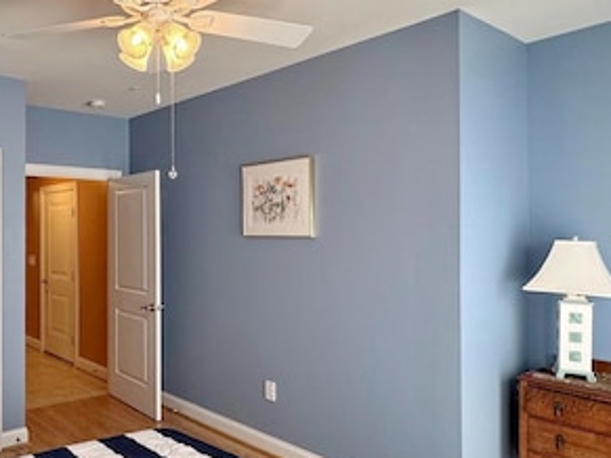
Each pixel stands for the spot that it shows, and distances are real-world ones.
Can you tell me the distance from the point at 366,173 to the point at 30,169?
271 cm

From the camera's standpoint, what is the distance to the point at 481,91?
3052mm

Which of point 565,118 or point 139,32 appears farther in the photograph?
point 565,118

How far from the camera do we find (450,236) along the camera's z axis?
2.93 meters

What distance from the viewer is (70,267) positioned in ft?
19.6

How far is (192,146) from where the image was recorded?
438 cm

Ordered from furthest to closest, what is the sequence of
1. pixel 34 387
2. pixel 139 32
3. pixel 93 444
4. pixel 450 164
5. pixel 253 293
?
pixel 34 387, pixel 253 293, pixel 450 164, pixel 93 444, pixel 139 32

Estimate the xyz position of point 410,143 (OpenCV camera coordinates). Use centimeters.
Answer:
(50, -44, 308)

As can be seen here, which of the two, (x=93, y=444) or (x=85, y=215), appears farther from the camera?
(x=85, y=215)

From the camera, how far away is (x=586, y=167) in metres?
3.26

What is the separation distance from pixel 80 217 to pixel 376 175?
3814 mm

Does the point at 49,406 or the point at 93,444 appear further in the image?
the point at 49,406

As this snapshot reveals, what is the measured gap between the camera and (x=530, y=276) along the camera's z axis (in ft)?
11.4

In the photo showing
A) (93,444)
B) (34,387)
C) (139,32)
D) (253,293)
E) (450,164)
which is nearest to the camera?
(139,32)

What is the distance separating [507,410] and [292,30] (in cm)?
232

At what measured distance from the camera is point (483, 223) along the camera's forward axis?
120 inches

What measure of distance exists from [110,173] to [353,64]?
2.49m

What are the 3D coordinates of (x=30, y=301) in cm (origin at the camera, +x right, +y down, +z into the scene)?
(-361, 95, 698)

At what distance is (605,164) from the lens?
3.21 m

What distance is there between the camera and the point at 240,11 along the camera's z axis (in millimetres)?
2696

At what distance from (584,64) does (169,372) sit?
11.7ft

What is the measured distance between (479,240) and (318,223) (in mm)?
924

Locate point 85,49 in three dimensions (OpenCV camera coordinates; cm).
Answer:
(-125, -102, 305)
